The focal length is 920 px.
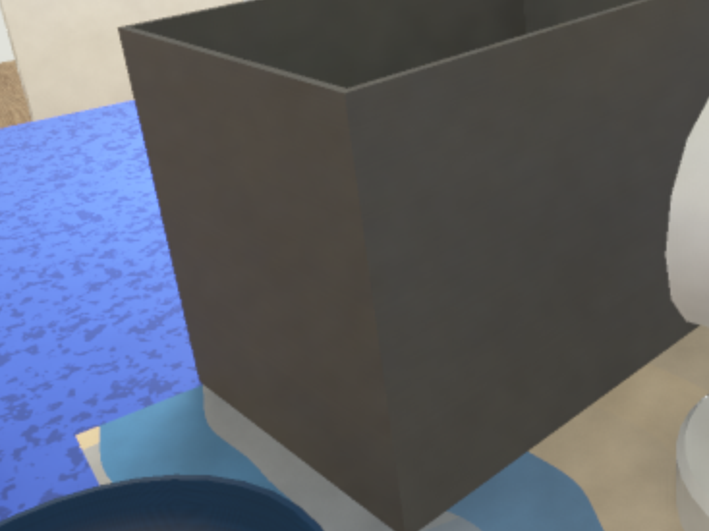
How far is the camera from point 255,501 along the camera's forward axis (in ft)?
1.352

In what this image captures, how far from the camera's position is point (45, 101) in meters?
1.585

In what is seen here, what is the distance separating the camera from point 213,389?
1.924 ft

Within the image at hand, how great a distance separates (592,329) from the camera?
495 mm

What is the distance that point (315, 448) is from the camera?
1.630 ft

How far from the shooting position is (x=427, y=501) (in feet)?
1.485

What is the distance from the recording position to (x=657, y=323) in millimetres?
535

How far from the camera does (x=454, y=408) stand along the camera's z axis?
44.5 centimetres
